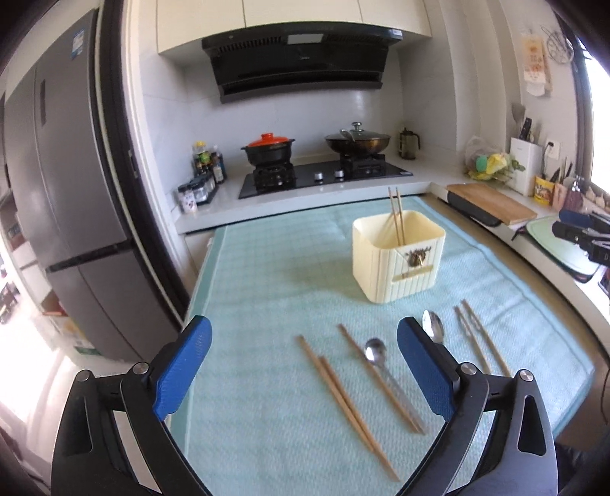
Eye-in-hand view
Ranking the surface at (268, 293) and the surface at (233, 158) by depth, the farther comes out as the surface at (233, 158).
The photo places the teal mat at (267, 275) at a depth of 54.7 cm.
Straight-line distance, the surface at (268, 293) to the teal mat at (267, 275): 6.5 cm.
From where the picture was taken, the surface at (397, 176) is about 90.4 cm away.
Seen from the camera, the surface at (124, 368) lies further off than the surface at (379, 389) by about 77.8 cm.
Ranking the surface at (371, 320) and the surface at (399, 441) by depth, the farther comes out as the surface at (371, 320).
